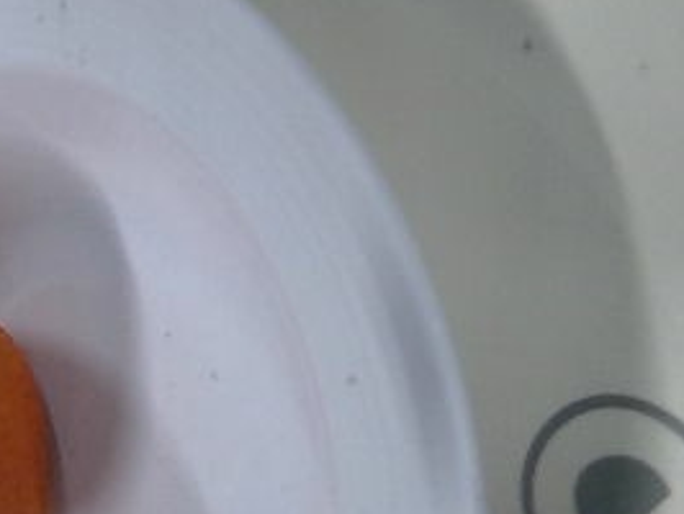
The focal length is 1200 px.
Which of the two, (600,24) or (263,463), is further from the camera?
(263,463)

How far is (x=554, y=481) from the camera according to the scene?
20.5cm

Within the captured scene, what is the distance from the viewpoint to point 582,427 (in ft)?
0.658

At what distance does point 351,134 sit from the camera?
0.604 ft

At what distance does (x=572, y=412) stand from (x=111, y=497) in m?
0.103

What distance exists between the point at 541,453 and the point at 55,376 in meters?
0.108

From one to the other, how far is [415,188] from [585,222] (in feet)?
0.103

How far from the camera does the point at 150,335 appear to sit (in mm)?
239

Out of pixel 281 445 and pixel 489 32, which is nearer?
pixel 489 32

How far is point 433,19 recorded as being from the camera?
0.207 m

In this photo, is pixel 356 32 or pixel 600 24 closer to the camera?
pixel 600 24

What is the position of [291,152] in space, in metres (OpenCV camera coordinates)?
(-0.008, -0.016, 0.189)

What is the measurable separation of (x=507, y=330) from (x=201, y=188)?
0.198ft

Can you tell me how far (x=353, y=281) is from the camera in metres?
0.186

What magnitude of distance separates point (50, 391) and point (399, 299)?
0.107m

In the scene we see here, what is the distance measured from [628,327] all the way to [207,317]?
0.079 meters

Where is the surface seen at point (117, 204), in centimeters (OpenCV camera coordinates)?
(-4.5, -1.1, 23.6)

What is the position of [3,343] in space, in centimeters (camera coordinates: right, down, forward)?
(-7.4, 1.9, 25.7)

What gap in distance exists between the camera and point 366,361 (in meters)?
0.186

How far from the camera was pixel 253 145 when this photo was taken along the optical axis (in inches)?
7.58

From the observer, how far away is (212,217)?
0.726ft
